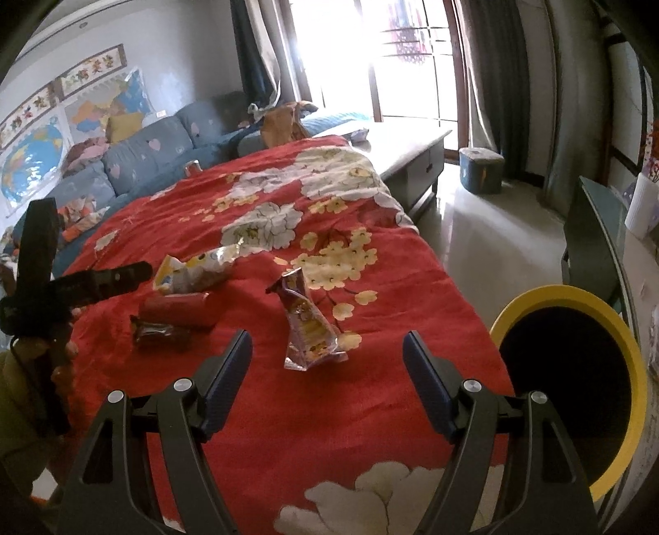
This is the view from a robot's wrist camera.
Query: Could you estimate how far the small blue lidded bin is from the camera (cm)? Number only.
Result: 124.5
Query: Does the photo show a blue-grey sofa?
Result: Yes
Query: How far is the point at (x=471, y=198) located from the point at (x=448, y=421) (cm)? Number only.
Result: 160.3
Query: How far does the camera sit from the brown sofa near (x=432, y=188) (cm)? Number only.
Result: Not in the image
